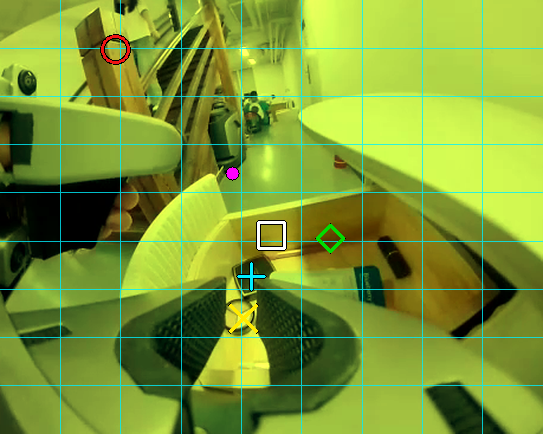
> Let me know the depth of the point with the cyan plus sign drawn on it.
about 28.6 cm
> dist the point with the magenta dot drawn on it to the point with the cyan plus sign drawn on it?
about 203.8 cm
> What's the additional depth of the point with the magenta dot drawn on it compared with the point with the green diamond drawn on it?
about 184.9 cm
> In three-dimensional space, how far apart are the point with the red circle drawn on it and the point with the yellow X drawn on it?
about 90.8 cm
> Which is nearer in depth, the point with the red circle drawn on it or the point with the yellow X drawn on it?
the point with the yellow X drawn on it
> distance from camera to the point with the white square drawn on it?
about 30.1 cm
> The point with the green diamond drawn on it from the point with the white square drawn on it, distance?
about 10.5 cm
